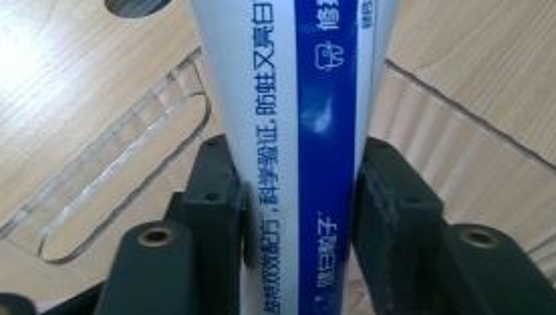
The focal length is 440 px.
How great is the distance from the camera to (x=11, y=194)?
8.64 inches

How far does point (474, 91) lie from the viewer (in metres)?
0.234

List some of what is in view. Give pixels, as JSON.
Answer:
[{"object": "clear plastic holder", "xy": [119, 168]}]

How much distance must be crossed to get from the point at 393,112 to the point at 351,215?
148 millimetres

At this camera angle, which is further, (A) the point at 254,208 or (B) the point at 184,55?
(B) the point at 184,55

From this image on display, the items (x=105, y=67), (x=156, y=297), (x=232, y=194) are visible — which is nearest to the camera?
(x=156, y=297)

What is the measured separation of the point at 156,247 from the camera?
0.072 m

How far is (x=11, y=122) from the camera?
0.799ft

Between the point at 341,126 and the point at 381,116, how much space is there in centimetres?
15.1

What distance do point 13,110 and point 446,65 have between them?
0.246 m

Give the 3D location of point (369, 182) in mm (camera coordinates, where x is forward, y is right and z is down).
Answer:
(89, 18, 5)

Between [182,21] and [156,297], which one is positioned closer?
[156,297]

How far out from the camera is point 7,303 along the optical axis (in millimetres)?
60

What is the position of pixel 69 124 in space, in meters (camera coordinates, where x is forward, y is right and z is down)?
(0.240, -0.116, -0.018)

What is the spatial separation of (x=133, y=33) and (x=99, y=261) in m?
0.145

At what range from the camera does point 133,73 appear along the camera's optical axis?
0.256 metres

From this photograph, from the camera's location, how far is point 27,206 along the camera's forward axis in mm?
215

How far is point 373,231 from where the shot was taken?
8.5 cm
